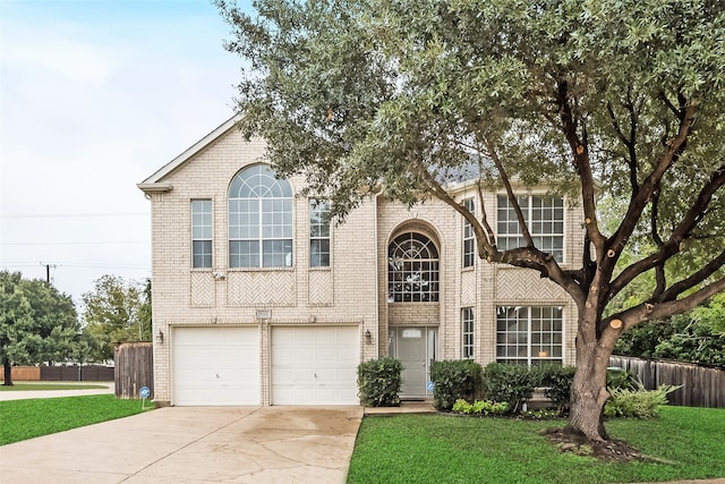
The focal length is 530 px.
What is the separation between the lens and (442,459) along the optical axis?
754 centimetres

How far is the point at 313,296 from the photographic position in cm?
1330

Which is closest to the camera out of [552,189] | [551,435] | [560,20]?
[560,20]

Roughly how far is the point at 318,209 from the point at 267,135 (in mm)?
4706

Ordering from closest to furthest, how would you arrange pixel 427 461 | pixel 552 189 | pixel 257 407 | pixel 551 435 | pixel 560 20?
pixel 560 20, pixel 427 461, pixel 551 435, pixel 552 189, pixel 257 407

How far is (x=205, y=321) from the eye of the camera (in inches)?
524

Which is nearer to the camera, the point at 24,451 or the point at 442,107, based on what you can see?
the point at 442,107

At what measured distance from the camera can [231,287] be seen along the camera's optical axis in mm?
13305

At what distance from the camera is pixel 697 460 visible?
25.1ft

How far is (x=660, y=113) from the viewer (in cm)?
842

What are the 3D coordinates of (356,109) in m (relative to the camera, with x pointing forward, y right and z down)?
(8.00, -0.09, -2.00)

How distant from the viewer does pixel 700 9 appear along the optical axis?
18.6 feet

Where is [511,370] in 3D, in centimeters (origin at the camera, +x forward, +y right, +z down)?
(1157, 325, 279)

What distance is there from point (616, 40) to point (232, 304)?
1037 cm

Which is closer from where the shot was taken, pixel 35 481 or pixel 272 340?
pixel 35 481

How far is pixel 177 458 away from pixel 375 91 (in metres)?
6.20

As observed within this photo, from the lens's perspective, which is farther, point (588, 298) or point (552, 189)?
point (552, 189)

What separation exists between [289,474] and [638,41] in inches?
260

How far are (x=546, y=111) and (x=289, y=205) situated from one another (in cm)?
726

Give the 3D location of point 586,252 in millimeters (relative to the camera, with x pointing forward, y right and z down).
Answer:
(9352, 3945, 180)

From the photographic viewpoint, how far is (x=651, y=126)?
30.5 feet

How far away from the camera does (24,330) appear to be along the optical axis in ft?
77.2

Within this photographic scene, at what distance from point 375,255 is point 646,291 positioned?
38.3 feet
